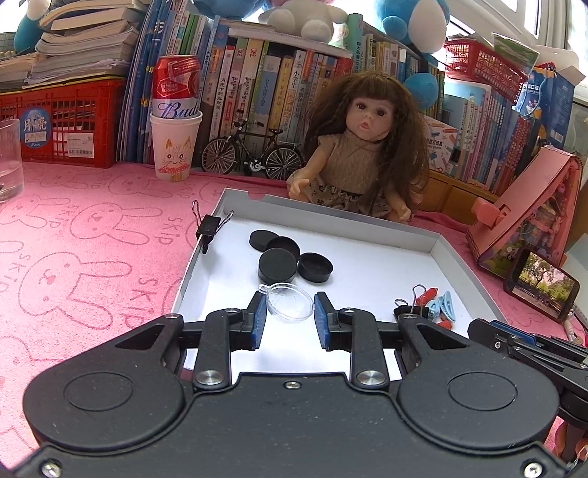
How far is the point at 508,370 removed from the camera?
0.162ft

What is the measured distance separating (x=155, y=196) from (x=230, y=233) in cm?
12.6

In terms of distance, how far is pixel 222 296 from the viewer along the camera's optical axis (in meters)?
0.21

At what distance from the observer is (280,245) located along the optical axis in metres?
0.25

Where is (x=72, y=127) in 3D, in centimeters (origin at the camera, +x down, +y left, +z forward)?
(-17.4, 36.4, 31.8)

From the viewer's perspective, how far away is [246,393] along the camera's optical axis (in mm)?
55

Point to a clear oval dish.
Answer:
[290, 300]

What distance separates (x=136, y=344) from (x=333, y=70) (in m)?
0.46

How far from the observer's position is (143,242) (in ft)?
0.79

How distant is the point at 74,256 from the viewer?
0.629ft

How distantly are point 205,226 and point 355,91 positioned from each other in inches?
10.34

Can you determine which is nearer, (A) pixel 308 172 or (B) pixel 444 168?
(A) pixel 308 172

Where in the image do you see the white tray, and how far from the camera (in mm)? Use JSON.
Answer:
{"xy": [366, 221], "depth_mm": 333}

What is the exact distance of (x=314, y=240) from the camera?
0.31 meters

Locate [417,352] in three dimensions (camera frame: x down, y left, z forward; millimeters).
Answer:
(35, -37, 69)

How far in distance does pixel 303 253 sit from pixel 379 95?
0.23 meters

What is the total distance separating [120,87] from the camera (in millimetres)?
324

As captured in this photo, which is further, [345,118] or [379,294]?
[345,118]

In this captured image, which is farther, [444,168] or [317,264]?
[444,168]
